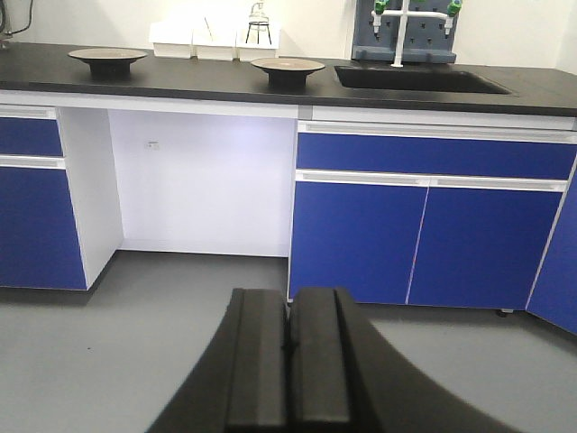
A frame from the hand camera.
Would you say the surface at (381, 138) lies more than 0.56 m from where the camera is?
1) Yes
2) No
1
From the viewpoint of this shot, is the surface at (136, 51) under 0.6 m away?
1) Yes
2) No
2
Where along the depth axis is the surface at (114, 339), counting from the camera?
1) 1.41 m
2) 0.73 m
1
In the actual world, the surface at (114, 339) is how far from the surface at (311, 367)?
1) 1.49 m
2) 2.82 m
1
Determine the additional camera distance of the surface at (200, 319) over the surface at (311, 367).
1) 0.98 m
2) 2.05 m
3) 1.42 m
3
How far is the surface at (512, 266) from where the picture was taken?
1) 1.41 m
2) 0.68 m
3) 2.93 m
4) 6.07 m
1
